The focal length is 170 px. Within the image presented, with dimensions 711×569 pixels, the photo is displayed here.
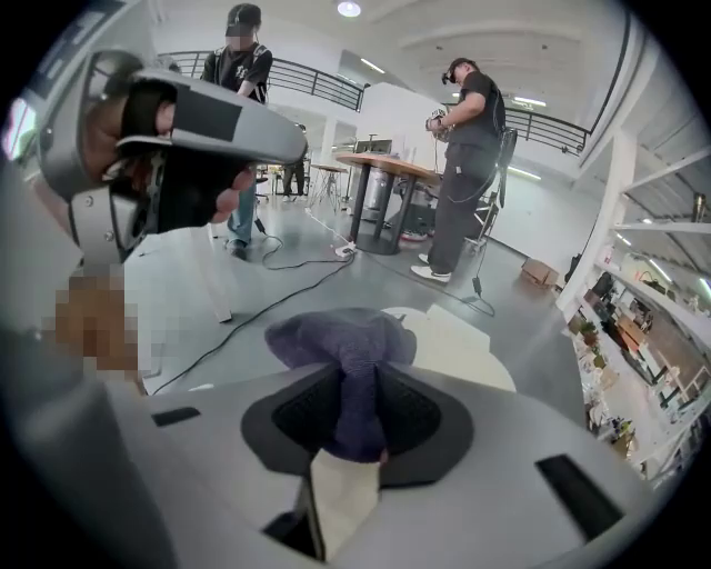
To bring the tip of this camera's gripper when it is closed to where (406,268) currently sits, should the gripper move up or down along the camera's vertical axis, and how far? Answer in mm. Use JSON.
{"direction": "up", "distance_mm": 136}

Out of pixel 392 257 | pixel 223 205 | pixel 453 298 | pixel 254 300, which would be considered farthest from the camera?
pixel 392 257

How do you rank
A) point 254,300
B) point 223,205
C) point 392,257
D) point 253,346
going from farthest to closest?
1. point 392,257
2. point 254,300
3. point 253,346
4. point 223,205

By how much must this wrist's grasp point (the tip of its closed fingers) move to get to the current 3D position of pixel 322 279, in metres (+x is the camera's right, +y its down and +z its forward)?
(-0.196, -0.048, 0.872)

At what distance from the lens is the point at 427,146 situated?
107.49 inches

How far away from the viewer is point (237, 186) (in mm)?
96

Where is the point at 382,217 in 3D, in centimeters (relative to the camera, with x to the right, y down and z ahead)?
(28.6, -68.5, 179.4)

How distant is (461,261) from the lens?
1797mm

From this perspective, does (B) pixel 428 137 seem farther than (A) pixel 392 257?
Yes

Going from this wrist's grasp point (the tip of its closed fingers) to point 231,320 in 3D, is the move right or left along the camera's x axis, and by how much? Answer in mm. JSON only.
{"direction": "left", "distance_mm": 512}

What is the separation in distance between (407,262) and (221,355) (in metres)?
1.39

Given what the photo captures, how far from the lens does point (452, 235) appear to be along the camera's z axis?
1025 mm

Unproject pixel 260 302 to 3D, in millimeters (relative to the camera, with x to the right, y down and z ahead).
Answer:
(-451, 113, 716)

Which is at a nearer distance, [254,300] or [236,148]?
[236,148]

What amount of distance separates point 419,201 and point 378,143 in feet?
8.62

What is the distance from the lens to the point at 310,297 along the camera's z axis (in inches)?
32.54

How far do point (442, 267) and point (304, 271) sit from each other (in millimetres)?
979

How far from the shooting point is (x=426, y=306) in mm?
939

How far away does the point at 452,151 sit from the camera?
828 mm

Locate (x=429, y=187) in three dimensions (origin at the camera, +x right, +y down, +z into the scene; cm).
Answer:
(89.9, -113.6, 183.8)

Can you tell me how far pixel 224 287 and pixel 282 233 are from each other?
92.4cm

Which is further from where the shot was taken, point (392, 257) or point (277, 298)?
point (392, 257)

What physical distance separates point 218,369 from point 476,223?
2814mm

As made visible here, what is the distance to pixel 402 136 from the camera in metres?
2.83

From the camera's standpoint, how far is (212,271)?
1.551ft

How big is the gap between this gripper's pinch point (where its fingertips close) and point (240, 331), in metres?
0.66

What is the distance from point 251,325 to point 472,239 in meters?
2.66
